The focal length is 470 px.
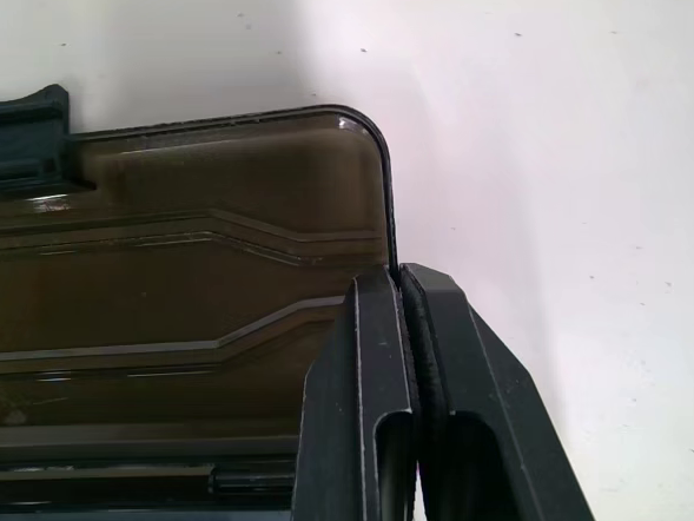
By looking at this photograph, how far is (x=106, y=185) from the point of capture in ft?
0.378

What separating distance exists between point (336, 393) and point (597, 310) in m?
0.089

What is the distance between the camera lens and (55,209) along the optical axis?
114mm

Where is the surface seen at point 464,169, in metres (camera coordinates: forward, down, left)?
(0.122, -0.024, -0.031)

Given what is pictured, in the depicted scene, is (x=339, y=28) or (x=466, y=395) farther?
(x=339, y=28)

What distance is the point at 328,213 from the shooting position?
0.109 m

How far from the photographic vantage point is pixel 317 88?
0.403 ft

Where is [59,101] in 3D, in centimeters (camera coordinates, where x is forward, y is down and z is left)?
(12.1, -4.3, 7.8)

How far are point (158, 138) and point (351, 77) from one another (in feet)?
0.175

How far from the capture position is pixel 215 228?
0.371 ft

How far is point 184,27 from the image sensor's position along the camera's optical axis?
0.420 feet

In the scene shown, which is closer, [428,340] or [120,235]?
[428,340]

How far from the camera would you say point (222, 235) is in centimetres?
11.2

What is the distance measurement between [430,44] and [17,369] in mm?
137

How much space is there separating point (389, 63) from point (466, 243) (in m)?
0.053

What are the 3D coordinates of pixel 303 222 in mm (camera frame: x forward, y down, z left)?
(109, -9, 10)

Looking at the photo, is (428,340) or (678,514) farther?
(678,514)

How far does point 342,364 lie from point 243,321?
4.7 cm

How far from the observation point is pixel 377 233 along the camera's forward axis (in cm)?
10.9

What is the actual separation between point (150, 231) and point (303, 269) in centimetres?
4.1

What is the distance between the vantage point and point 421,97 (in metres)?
0.123
